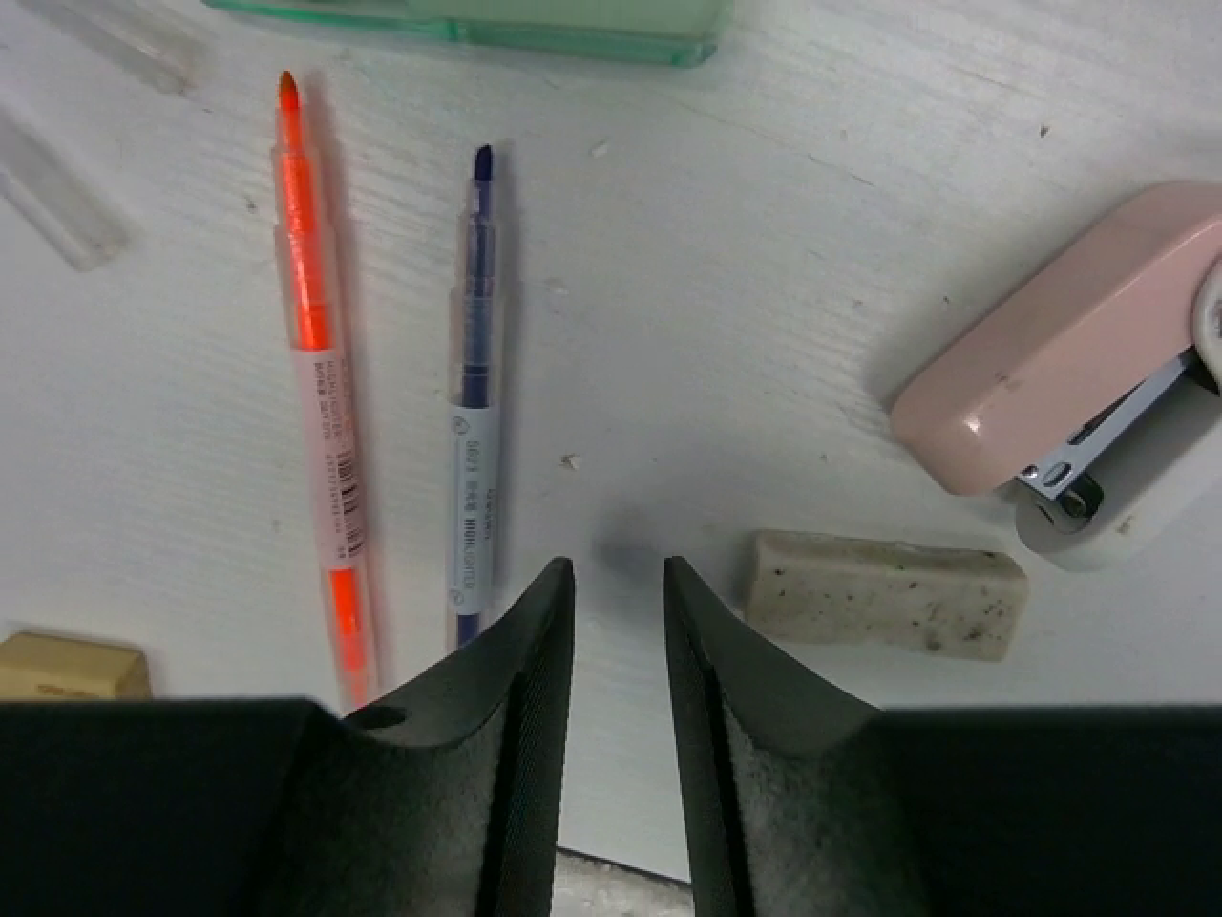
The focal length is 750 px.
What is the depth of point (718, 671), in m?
0.089
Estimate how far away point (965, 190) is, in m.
0.125
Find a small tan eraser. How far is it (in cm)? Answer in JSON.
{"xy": [821, 591], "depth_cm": 15.1}
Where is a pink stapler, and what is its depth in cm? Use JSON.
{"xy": [1079, 392], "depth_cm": 11.6}
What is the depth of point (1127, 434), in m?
0.123
